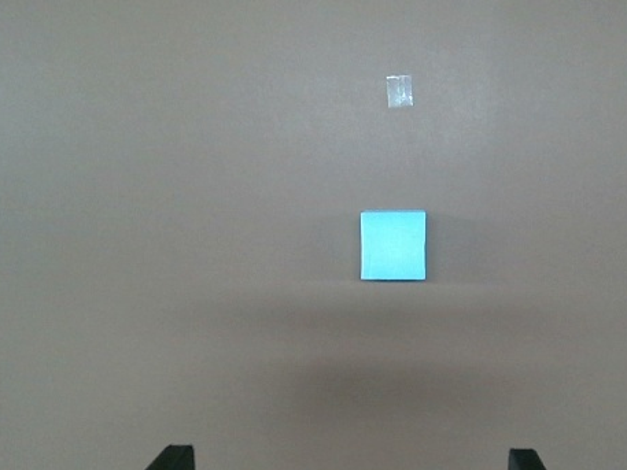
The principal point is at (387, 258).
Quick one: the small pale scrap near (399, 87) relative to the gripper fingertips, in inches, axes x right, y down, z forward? (0.9, -9.1, 14.2)
